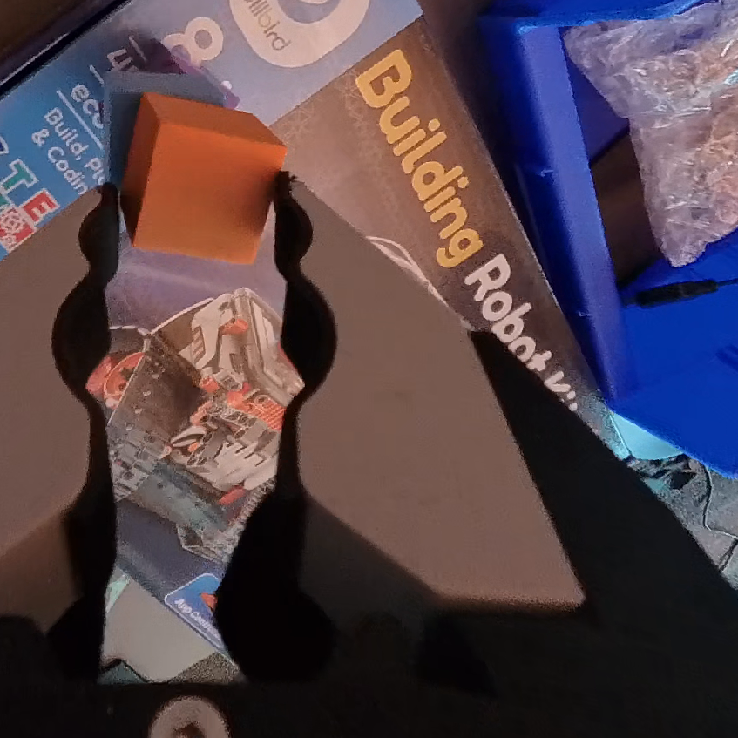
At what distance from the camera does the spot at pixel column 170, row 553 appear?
0.315 m
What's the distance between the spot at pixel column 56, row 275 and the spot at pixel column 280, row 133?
0.149 m
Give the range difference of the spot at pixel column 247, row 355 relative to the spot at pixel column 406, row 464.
0.190 m
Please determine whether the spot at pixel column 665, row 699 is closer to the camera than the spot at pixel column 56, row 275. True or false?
True
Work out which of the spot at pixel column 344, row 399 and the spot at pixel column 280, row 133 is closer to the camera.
The spot at pixel column 344, row 399
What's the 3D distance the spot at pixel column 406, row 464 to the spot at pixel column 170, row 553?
0.262 m
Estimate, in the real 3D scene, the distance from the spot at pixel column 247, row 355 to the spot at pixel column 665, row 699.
0.217 m
